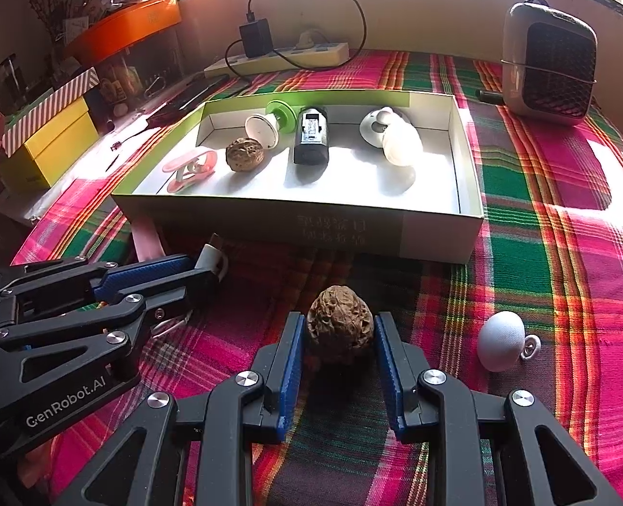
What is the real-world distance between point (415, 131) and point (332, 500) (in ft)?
0.715

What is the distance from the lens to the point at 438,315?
12.9cm

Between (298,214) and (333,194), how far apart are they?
0.055 metres

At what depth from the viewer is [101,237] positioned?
217 mm

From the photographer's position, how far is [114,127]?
0.431m

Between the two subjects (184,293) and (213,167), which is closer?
(184,293)

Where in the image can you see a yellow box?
(49, 141)

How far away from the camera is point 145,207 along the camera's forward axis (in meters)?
0.180

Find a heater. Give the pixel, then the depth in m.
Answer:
(551, 68), 0.175 m

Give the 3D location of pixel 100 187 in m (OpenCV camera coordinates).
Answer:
(-0.253, -0.075, 0.282)

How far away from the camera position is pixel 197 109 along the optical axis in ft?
0.847

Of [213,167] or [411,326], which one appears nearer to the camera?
[411,326]

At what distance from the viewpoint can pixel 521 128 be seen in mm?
224

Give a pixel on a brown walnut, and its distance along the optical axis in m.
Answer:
(339, 334), 0.103 m

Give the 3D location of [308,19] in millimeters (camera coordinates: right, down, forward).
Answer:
(-17, -439, 431)

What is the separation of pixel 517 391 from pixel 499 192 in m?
0.155

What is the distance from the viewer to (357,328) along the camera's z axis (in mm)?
104

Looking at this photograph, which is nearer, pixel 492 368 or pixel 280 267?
pixel 492 368

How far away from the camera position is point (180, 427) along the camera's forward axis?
2.58 inches

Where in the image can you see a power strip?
(278, 62)

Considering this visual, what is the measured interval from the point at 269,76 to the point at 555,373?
1.616ft
